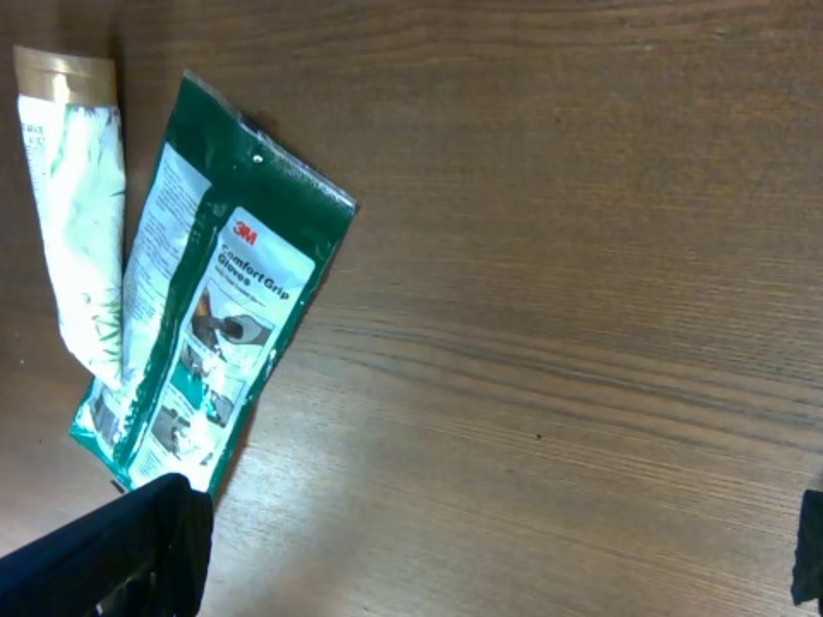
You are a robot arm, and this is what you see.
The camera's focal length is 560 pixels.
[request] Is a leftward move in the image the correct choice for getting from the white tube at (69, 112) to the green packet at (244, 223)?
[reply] no
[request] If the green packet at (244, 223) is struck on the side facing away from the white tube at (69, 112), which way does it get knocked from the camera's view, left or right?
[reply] left
